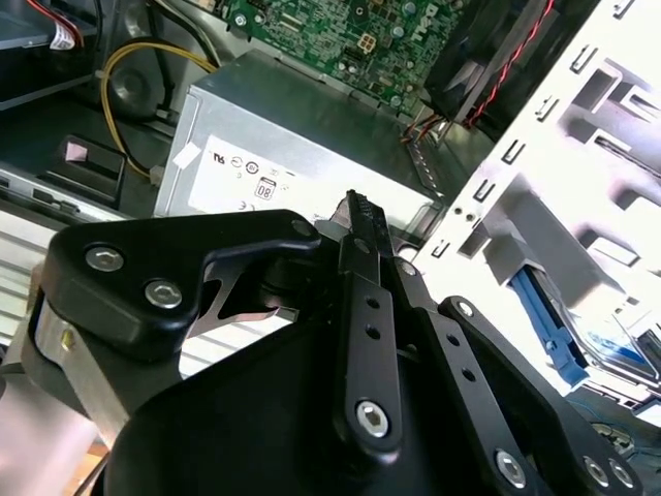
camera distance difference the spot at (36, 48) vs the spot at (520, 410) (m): 0.158
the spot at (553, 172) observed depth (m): 0.360
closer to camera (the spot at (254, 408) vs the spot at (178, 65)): spot at (254, 408)
